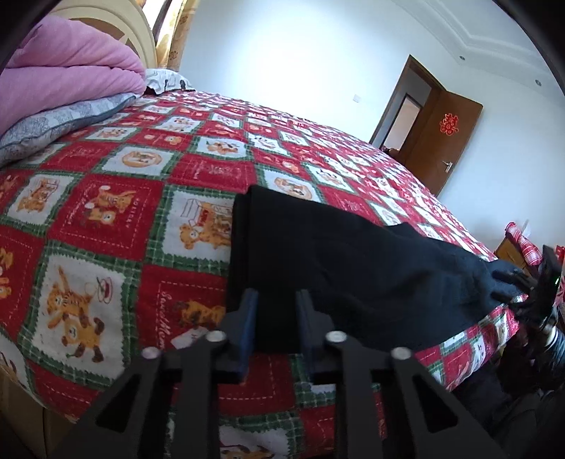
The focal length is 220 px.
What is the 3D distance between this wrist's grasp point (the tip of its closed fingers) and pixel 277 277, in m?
0.01

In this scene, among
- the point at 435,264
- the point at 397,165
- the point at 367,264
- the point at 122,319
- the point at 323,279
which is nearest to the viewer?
the point at 122,319

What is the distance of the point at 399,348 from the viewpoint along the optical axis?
6.4 cm

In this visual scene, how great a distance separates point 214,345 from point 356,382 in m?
0.05

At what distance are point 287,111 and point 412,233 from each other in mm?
2301

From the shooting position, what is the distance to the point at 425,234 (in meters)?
0.38

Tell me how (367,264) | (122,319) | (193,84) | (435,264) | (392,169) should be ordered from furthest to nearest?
(193,84), (392,169), (435,264), (367,264), (122,319)

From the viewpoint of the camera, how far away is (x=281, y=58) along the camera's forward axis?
163.4 centimetres

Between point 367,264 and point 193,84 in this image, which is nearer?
point 367,264

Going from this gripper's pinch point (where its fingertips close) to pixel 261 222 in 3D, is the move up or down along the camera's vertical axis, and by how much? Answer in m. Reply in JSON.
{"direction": "up", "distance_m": 0.049}

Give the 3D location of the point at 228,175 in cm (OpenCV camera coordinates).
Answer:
(-5.5, -7.6, 23.8)

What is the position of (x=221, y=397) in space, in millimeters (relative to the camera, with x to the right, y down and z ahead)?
(-31, 88, 96)

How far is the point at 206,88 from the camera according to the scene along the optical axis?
1722 millimetres

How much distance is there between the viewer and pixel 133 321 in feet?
0.34

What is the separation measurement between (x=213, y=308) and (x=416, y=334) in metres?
0.17

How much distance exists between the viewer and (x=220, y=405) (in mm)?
92

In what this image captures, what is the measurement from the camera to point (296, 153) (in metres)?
0.45

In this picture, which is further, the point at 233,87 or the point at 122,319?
the point at 233,87

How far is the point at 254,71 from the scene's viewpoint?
169.9 cm

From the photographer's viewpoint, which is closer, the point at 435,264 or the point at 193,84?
the point at 435,264

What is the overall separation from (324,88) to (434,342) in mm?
2564

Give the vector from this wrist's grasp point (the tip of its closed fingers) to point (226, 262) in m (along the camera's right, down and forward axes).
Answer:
(-0.036, -0.019, 0.026)

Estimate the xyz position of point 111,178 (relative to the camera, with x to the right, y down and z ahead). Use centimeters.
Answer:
(-16.8, -6.4, 16.6)

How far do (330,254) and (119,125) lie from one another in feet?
1.36

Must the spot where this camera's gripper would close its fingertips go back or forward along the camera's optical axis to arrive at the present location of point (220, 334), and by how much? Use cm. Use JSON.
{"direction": "back", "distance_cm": 5.5}

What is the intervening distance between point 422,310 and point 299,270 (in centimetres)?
13.8

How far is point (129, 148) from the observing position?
219 millimetres
